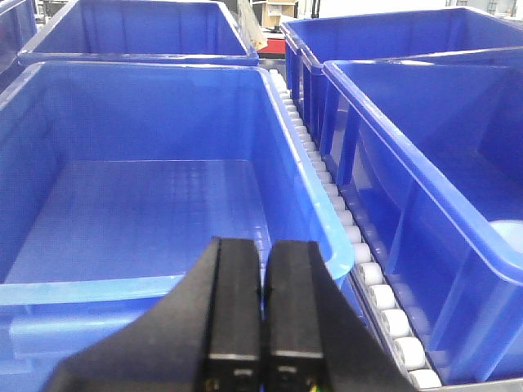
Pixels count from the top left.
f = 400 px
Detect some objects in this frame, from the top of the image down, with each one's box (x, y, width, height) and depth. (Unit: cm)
1. blue plastic bin: [19, 0, 240, 66], 99.5 cm
2. blue plastic bin: [282, 7, 241, 134], 91.9 cm
3. blue plastic bin: [320, 61, 203, 323], 38.5 cm
4. blue plastic bin: [0, 62, 354, 262], 59.0 cm
5. white roller wheel: [307, 150, 15, 12], 69.9 cm
6. white roller wheel: [313, 161, 14, 11], 67.6 cm
7. white round object: [317, 172, 16, 12], 65.1 cm
8. white roller wheel: [324, 184, 15, 13], 62.5 cm
9. white roller wheel: [329, 196, 17, 15], 60.1 cm
10. white roller wheel: [337, 210, 17, 16], 57.4 cm
11. white roller wheel: [344, 225, 18, 18], 55.1 cm
12. white roller wheel: [352, 243, 20, 21], 51.9 cm
13. white roller wheel: [357, 262, 26, 24], 49.1 cm
14. white roller wheel: [369, 284, 27, 26], 46.1 cm
15. white roller wheel: [382, 309, 28, 30], 43.0 cm
16. white roller wheel: [395, 336, 31, 35], 39.8 cm

